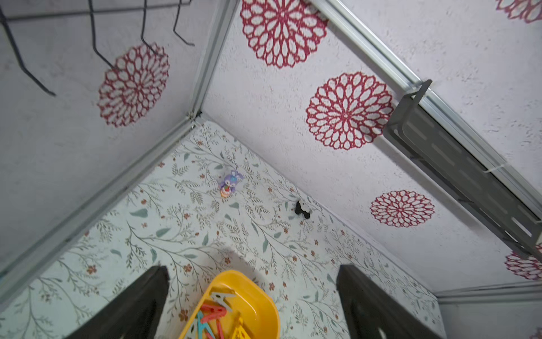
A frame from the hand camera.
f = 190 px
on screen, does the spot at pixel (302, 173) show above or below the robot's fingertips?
above
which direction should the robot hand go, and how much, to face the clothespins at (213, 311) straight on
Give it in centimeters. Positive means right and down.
-8.5, +31.4
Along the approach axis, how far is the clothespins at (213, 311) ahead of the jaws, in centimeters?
15.0
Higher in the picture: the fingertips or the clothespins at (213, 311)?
the fingertips
